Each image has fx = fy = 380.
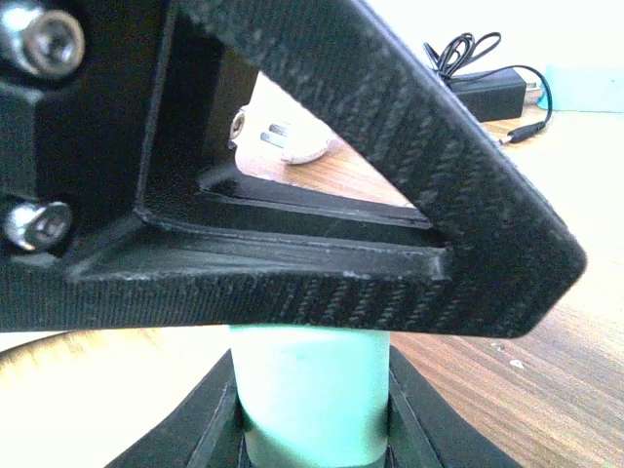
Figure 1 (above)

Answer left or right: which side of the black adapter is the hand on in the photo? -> left
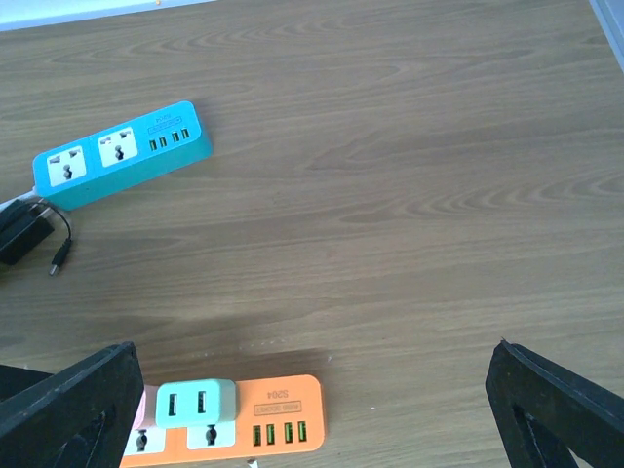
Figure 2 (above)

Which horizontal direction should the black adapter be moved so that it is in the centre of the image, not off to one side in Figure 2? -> right
